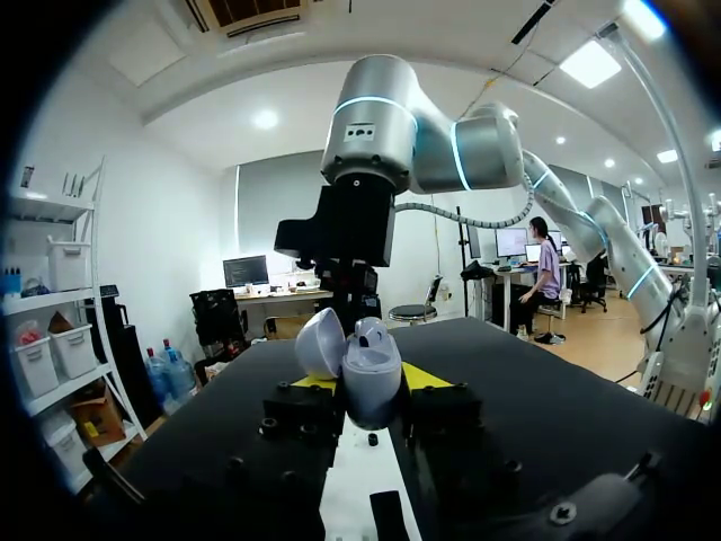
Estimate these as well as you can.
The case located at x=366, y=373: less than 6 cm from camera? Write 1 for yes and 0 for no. 0
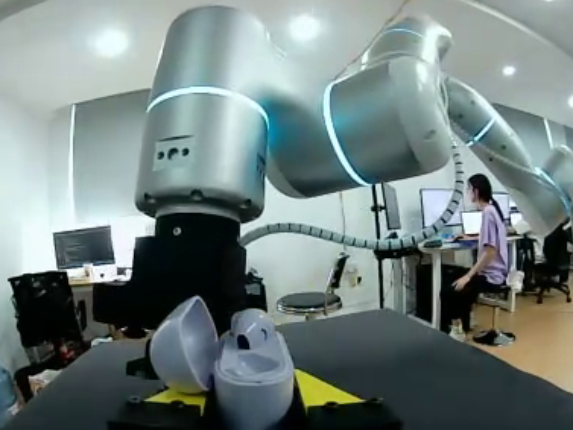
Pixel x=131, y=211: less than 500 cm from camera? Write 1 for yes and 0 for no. 1
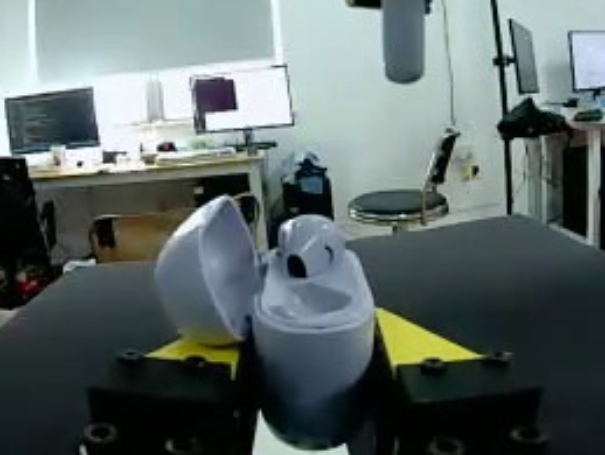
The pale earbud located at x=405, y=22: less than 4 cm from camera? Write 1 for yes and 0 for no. 0
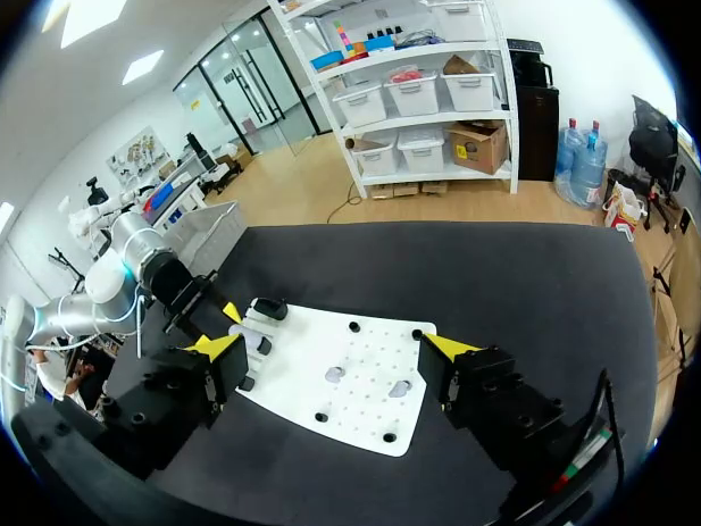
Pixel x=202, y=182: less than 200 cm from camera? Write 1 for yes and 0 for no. 0
